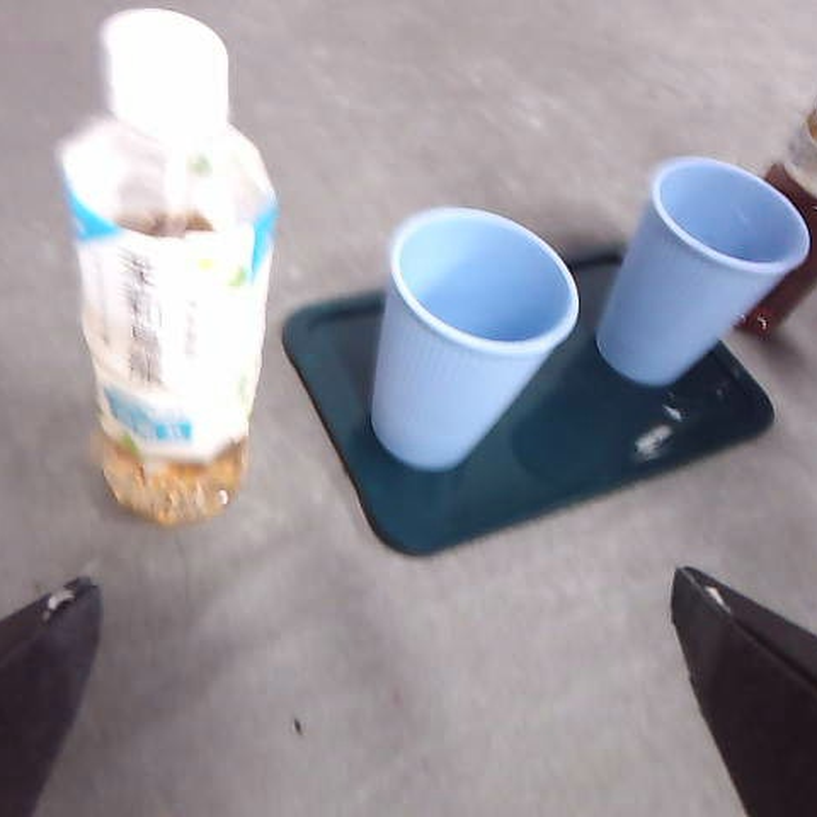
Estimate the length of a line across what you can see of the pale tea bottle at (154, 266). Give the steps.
True size ≈ 6.1 cm
Endpoints: (81, 276), (273, 250)
Size in the image = √((273 − 81)² + (276 − 250)²) = 194 px
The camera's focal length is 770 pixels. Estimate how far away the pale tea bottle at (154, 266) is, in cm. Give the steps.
Distance = focal length × true size / size in the image = 770 × 6.1 / 194 = 24.2 cm
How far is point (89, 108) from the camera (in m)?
0.514
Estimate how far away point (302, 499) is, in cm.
37.5
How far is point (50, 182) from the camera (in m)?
0.466
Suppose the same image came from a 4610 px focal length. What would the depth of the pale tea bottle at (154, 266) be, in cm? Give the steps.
Distance = focal length × true size / size in the image = 4610 × 6.1 / 194 = 145.0 cm
